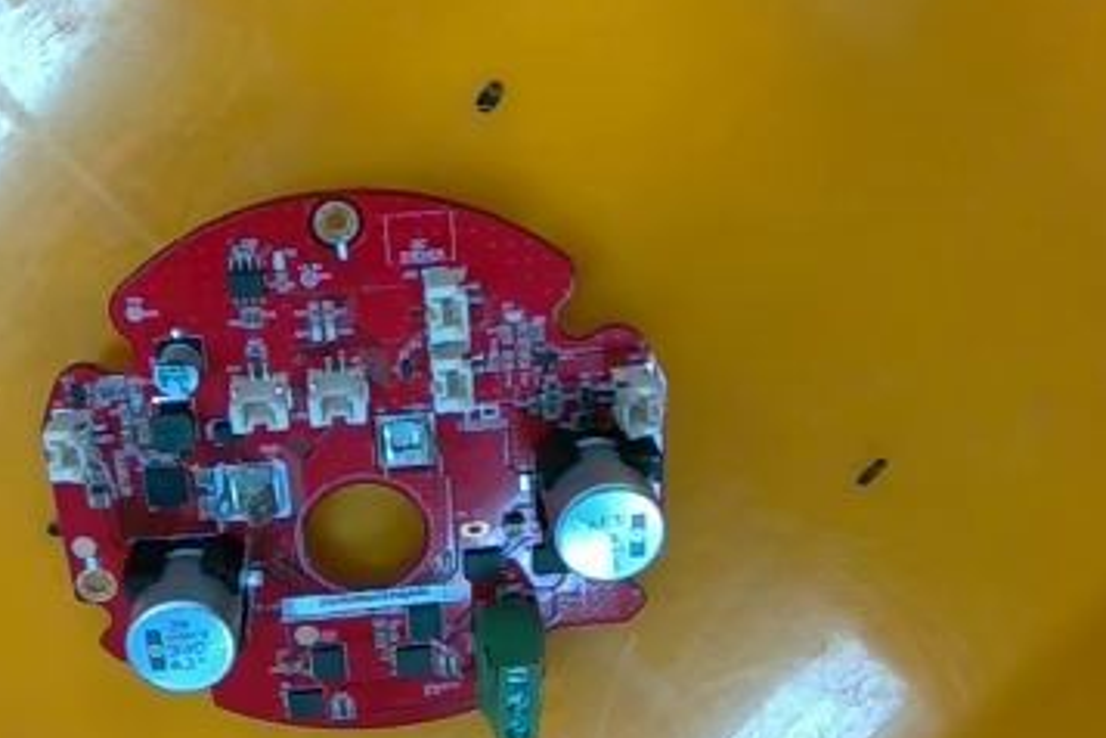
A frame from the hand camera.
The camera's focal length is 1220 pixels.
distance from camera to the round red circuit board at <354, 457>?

About 18.0 centimetres.

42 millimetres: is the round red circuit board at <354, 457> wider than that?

Yep

